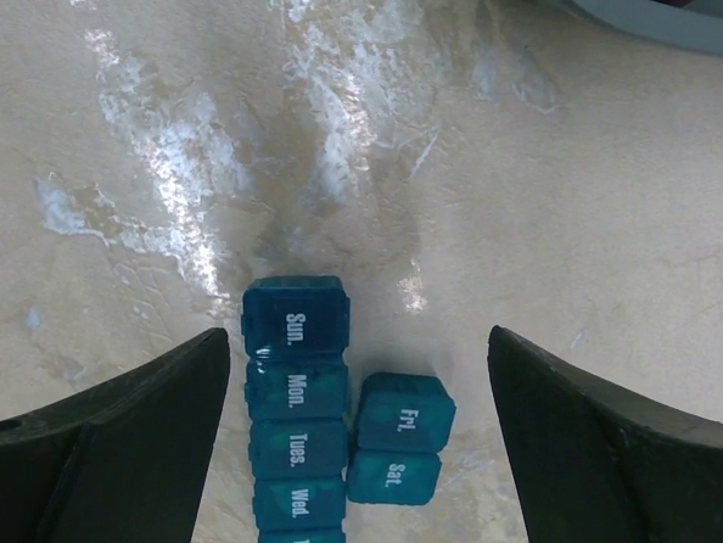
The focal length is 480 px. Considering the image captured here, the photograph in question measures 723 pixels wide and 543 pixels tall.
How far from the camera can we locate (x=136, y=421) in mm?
87

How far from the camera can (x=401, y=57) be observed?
0.18 meters

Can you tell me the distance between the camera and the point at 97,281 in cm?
19.0

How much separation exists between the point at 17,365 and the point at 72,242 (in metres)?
0.06

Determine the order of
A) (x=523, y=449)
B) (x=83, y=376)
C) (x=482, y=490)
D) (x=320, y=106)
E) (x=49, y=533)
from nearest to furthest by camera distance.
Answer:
1. (x=49, y=533)
2. (x=523, y=449)
3. (x=320, y=106)
4. (x=83, y=376)
5. (x=482, y=490)

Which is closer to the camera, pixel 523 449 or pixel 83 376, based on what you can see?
pixel 523 449

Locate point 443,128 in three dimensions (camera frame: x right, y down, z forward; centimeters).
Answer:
(3.2, -5.6, 18.7)

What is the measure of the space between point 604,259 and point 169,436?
7.54 inches

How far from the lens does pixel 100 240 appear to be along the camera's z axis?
0.607 feet

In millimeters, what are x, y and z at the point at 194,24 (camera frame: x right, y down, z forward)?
(-58, -85, 166)

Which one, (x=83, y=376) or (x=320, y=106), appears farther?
(x=83, y=376)

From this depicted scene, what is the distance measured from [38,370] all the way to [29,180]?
80 millimetres

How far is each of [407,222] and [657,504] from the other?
144mm

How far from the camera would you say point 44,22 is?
6.33 inches

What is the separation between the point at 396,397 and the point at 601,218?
0.12m

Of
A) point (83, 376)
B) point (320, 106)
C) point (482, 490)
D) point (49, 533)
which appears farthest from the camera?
point (482, 490)

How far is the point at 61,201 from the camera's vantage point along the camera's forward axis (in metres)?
0.18

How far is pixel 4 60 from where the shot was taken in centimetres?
16.3

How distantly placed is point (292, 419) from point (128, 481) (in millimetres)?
111

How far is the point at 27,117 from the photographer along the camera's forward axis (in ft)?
0.55

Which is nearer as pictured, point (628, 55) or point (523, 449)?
point (523, 449)

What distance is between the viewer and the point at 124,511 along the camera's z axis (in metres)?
0.08

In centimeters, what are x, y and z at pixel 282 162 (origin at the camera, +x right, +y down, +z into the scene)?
(-3.0, -4.2, 18.4)
